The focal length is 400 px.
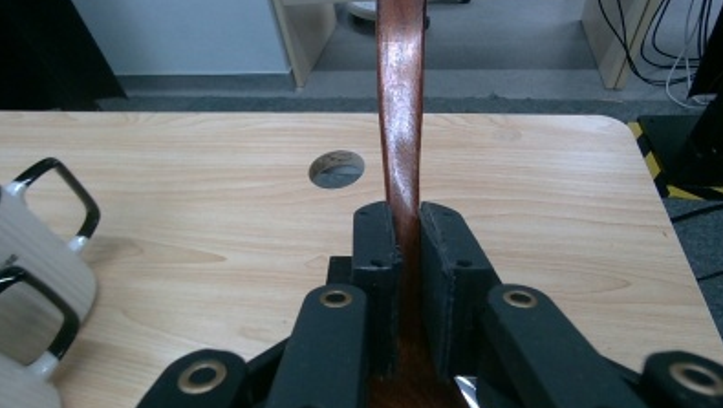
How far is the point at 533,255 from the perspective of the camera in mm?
265

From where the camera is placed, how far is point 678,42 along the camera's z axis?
133.7 centimetres

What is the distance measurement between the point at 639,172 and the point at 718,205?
0.971 metres

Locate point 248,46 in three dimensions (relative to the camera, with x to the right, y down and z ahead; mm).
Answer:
(-432, -599, 1526)

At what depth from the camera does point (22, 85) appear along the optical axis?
1.387 meters

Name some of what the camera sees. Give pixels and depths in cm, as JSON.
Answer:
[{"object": "wooden spoon", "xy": [399, 110], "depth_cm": 9.8}]

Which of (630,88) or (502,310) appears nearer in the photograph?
(502,310)

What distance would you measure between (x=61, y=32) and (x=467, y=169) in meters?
1.534

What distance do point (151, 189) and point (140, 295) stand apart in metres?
0.116

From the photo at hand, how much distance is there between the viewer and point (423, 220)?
94 millimetres

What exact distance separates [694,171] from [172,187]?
49.98 inches

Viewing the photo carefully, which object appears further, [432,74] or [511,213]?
[432,74]

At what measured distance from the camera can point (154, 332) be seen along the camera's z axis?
26.2 centimetres

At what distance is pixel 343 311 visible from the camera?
0.065m

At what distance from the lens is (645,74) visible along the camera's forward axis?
1.363m

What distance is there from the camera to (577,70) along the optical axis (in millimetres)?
1458

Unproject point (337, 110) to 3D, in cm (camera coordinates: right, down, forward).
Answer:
(-8.7, -34.5, 147.9)

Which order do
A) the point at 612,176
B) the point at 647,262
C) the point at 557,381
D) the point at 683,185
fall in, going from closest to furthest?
the point at 557,381 → the point at 647,262 → the point at 612,176 → the point at 683,185
